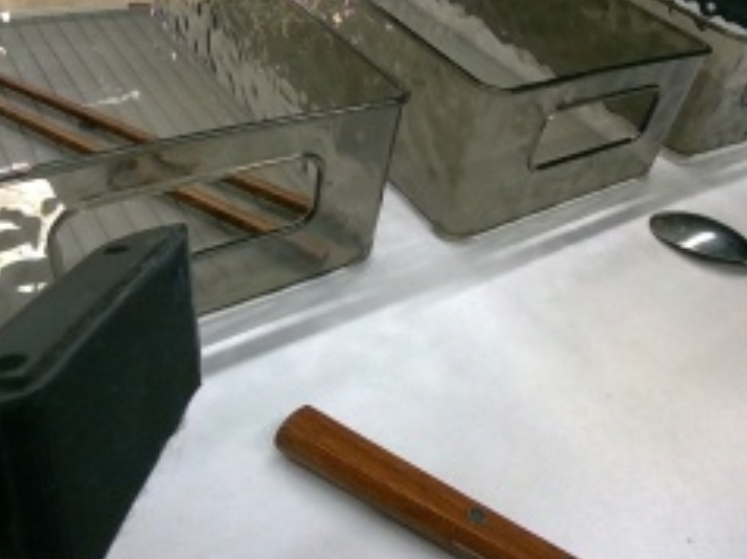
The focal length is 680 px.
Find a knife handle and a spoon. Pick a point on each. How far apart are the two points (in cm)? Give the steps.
Knife handle: pixel (324, 447), depth ≈ 19.6 cm
Spoon: pixel (688, 230), depth ≈ 33.8 cm
Offset in the image plane ≈ 17.0 cm
Depth offset = 33.8 - 19.6 = 14.2 cm
Straight-line distance = √(offset in the image plane² + depth offset²) = √(17.0² + 14.2²) = 22.2 cm
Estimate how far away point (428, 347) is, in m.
0.249
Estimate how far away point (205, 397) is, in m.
0.215
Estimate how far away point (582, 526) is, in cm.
20.4
